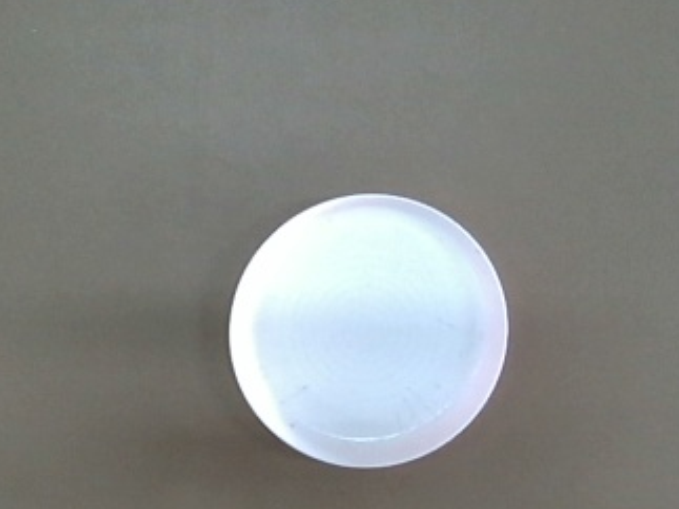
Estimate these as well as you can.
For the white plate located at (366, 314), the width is 18 cm.
